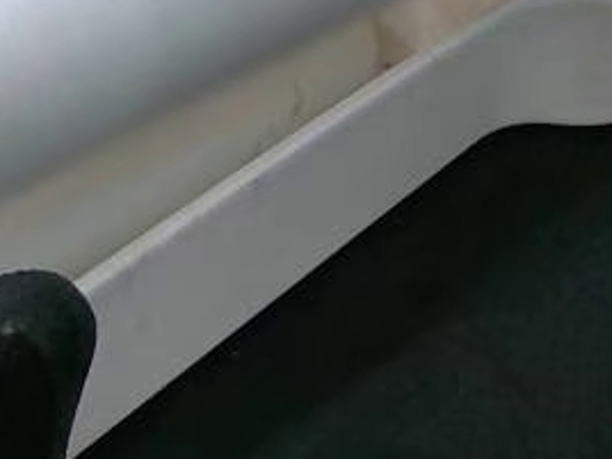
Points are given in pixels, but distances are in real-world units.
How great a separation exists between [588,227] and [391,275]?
0.123ft

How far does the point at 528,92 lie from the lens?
15.2 centimetres

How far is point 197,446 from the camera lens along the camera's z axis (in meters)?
0.150

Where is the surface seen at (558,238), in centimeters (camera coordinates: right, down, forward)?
(4.6, 0.2, 16.9)

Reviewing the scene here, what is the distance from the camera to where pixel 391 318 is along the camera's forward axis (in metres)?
0.162

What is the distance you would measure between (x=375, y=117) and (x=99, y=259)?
43 mm

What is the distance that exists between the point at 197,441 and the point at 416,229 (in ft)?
0.181

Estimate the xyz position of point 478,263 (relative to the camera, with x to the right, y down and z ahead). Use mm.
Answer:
(31, 6, 167)

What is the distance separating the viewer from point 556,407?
0.150 meters

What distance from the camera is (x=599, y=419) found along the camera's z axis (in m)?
0.148

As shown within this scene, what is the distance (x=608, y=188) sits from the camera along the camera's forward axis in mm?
174

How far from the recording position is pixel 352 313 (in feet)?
0.533

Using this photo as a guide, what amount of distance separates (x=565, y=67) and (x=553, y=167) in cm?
3.3

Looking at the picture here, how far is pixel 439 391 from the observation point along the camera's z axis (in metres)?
0.153

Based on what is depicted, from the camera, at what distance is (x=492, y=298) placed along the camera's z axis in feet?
0.534

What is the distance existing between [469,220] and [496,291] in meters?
0.016

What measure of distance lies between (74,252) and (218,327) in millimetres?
25

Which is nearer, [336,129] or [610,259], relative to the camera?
[336,129]

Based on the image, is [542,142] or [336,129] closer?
[336,129]

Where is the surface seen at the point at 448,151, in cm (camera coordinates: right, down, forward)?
(2.4, -1.3, 15.4)
